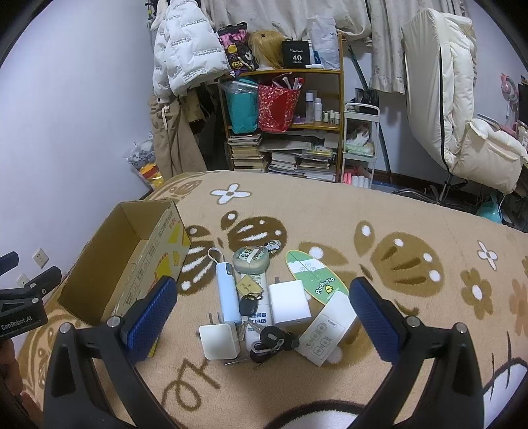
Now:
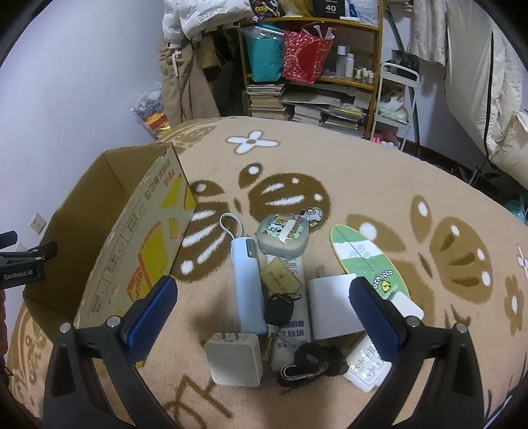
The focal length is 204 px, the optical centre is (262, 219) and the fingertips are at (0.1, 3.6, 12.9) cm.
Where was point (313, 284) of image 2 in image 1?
[270, 288]
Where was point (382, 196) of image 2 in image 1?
[330, 226]
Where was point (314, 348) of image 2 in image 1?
[274, 329]
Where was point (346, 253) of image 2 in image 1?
[297, 269]
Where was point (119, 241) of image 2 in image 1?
[144, 261]
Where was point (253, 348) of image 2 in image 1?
[230, 326]
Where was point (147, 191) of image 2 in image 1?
[159, 232]
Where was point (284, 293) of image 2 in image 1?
[250, 293]
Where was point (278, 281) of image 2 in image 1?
[247, 288]
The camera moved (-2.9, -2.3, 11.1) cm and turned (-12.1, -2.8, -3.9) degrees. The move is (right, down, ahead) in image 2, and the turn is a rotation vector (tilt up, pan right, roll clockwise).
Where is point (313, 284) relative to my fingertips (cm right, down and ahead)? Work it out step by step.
Match in image 1: (270, 288)
Lens distortion: small
With the camera's turn undone = (270, 288) rotated by (12.1, 2.8, 3.9) degrees = (276, 243)
Shift in y = 243 − 284 = -41 px
Pixels from centre = 243 − 219 = 24 px
Depth = (focal length × move down − pixels from centre × move ahead) ÷ shift = (204 × (-2.3) − 24 × 11.1) ÷ (-41) = (-469.2 − 266.4) ÷ (-41) = -735.6 ÷ (-41) = 17.9 cm
Right of the camera ≈ 4.7 cm
Down from the camera ≈ 6.1 cm
Offset = (right, down, depth) − fingertips = (4.7, 6.1, 17.9) − (0.1, 3.6, 12.9) = (4.6, 2.5, 5.0) cm
Would closing now pinch that exact spot? no
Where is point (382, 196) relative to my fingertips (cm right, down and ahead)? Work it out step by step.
Match in image 1: (330, 226)
Lens distortion: too large to triangulate
Depth ≈ 27.7 cm
Right of the camera ≈ 18.7 cm
Down from the camera ≈ -3.5 cm
Offset = (right, down, depth) − fingertips = (18.7, -3.5, 27.7) − (0.1, 3.6, 12.9) = (18.6, -7.1, 14.8) cm
Would closing now pinch that exact spot? no
